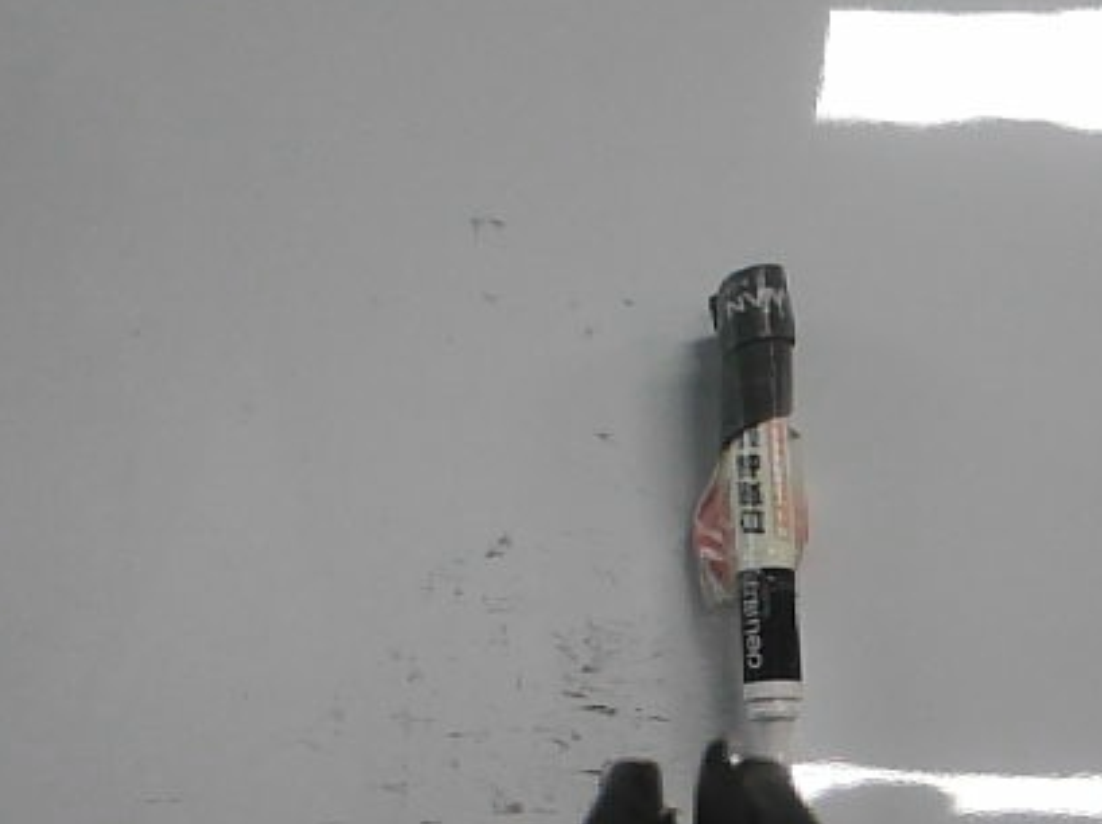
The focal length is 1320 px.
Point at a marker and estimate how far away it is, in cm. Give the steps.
Position in the image: (750, 499)
Edge pixels: (699, 512), (804, 512)
Size in pixels = 804 - 699 = 105 px
Real size ~ 2.8 cm
Depth = focal length * real size / size in pixels = 1320 * 2.8 / 105 = 35.2 cm
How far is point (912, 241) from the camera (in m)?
0.37
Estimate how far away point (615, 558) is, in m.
0.35
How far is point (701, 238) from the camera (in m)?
0.37
